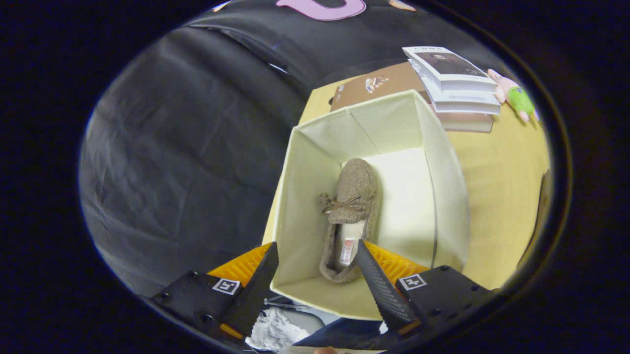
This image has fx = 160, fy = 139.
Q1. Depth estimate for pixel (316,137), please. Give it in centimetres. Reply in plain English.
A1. The distance from the camera to pixel (316,137) is 27.8 centimetres.

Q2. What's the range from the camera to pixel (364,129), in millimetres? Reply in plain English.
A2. Relative to the camera, pixel (364,129) sits at a depth of 237 millimetres.

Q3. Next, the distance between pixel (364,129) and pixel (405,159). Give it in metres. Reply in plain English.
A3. Pixel (364,129) and pixel (405,159) sit about 0.107 metres from each other.

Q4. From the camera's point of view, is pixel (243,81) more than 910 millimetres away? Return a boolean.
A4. False

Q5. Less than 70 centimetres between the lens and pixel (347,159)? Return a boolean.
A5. True

